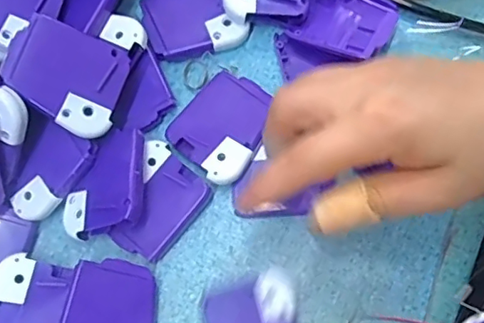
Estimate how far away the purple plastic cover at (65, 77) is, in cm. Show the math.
Endpoints: (6, 52), (118, 101)
Physical size ≈ 6.7 cm
Size in pixels = √((118 - 6)² + (101 - 52)²) = 122 px
Focal length ≈ 540 px
Distance from the camera = focal length · physical size / size in pixels = 540 · 6.7 / 122 = 29.7 cm
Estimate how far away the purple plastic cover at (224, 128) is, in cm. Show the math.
Endpoints: (260, 87), (192, 163)
Physical size ≈ 6.2 cm
Size in pixels = √((260 - 192)² + (163 - 87)²) = 102 px
Distance from the camera = focal length · physical size / size in pixels = 540 · 6.2 / 102 = 32.8 cm
